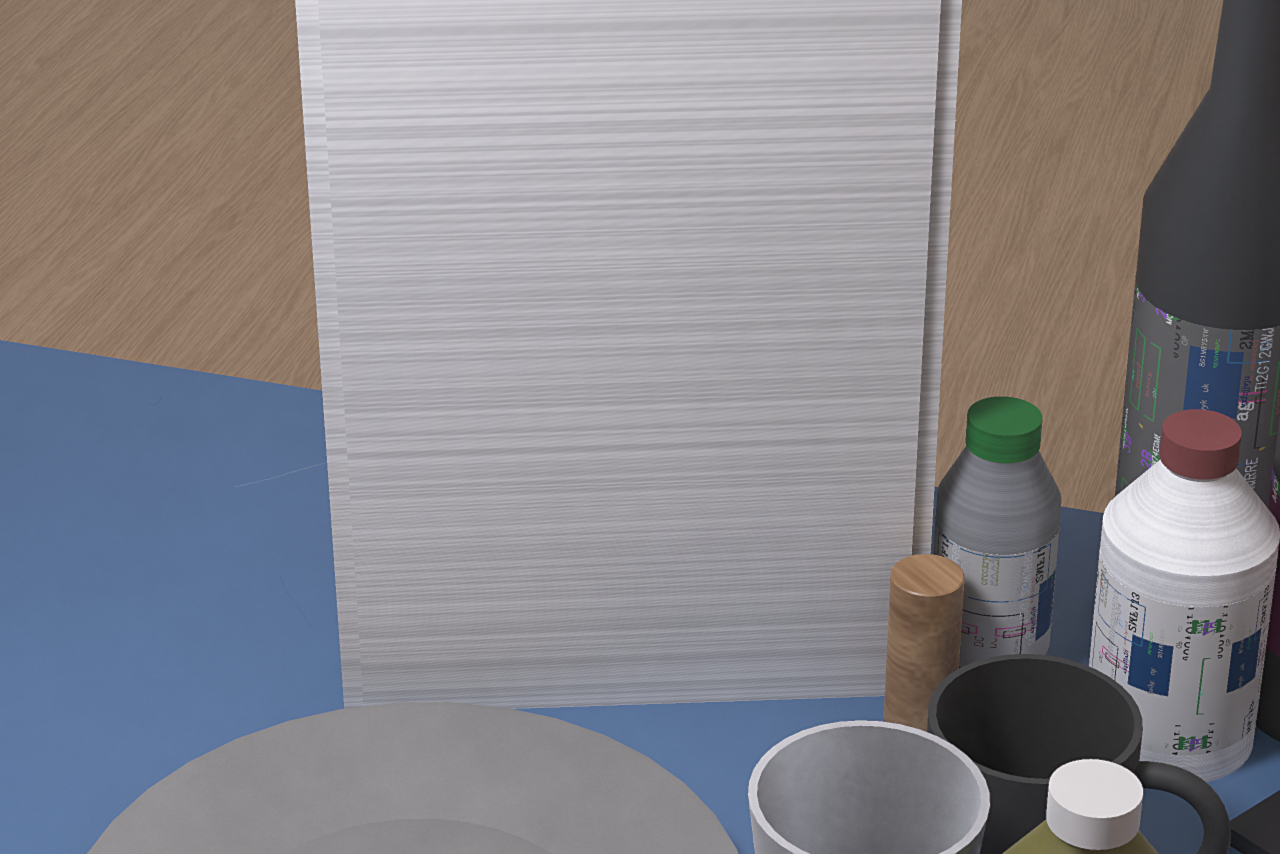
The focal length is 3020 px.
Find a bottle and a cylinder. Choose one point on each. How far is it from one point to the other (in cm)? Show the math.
Bottle: at (1188, 597), depth ≈ 115.9 cm
Cylinder: at (921, 634), depth ≈ 120.3 cm
Gap across the image ≈ 10.0 cm
Depth gap = 120.3 - 115.9 = 4.4 cm
Distance = √(gap across the image² + depth gap²) = √(10.0² + 4.4²) = 10.9 cm
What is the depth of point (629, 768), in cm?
118.7
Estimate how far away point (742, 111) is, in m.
1.11
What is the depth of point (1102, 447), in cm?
255.9
